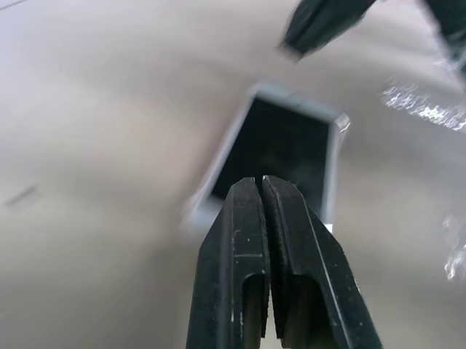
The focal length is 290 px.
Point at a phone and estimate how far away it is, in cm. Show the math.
Location: (287, 136)
Edge pixels: (216, 154), (335, 173)
Apparent span = √((335 − 216)² + (173 − 154)²) = 121 px
Physical span ≈ 6.7 cm
Depth = focal length × physical span ÷ apparent span = 290 × 6.7 ÷ 121 = 16.1 cm
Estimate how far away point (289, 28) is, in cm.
17.0
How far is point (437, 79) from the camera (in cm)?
26.9
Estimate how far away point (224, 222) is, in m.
0.068
